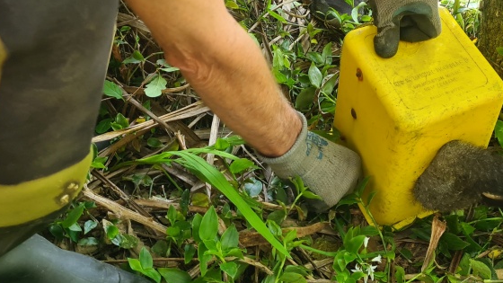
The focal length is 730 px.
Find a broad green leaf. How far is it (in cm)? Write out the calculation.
Location: (217, 184)
Opposite edges: (167, 152), (287, 251)
Size in the image = √((287 − 167)² + (251 − 152)²) = 156 px
Physical size ≈ 17.9 cm
Depth = focal length × physical size ÷ size in the image = 730 × 17.9 ÷ 156 = 83.8 cm
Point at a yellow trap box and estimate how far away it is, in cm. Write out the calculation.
Location: (411, 110)
Opposite edges: (363, 211), (456, 22)
Size in the image = √((456 − 363)² + (211 − 22)²) = 211 px
Physical size ≈ 26.0 cm
Depth = focal length × physical size ÷ size in the image = 730 × 26.0 ÷ 211 = 90.0 cm
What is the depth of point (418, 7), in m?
0.929
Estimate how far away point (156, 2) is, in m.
0.709
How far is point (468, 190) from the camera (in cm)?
89.3
